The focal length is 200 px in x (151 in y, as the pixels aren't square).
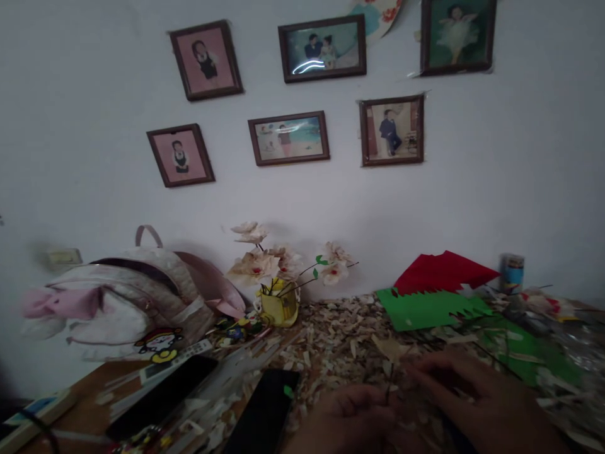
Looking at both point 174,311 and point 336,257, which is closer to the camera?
point 336,257

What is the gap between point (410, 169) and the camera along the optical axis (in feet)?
1.589

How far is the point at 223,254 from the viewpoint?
658mm

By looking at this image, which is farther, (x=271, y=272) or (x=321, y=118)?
(x=321, y=118)

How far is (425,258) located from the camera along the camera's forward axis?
21.13 inches

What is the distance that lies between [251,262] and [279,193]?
0.300 metres

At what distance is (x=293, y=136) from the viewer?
1.695 ft

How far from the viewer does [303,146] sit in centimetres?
51.7

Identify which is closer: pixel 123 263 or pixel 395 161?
pixel 395 161

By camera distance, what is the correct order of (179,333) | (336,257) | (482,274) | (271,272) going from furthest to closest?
(482,274) > (179,333) > (336,257) > (271,272)

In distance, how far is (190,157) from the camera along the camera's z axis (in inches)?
23.19

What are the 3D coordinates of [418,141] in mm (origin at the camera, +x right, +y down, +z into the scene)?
(292, -286, 465)

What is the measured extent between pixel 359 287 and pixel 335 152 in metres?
0.525

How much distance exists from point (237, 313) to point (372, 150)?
71.8 cm

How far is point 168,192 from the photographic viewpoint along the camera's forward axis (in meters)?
0.641

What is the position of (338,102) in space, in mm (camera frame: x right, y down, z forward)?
(92, -416, 482)

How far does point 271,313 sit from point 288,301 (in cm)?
5.8

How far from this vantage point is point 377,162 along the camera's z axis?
492 millimetres

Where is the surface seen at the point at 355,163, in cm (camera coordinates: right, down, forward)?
(14.1, -22.3, 50.9)

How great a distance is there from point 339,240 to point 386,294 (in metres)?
0.242

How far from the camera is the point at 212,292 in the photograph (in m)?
0.648

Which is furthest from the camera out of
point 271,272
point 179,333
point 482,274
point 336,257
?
point 482,274

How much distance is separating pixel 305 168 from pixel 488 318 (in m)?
0.652
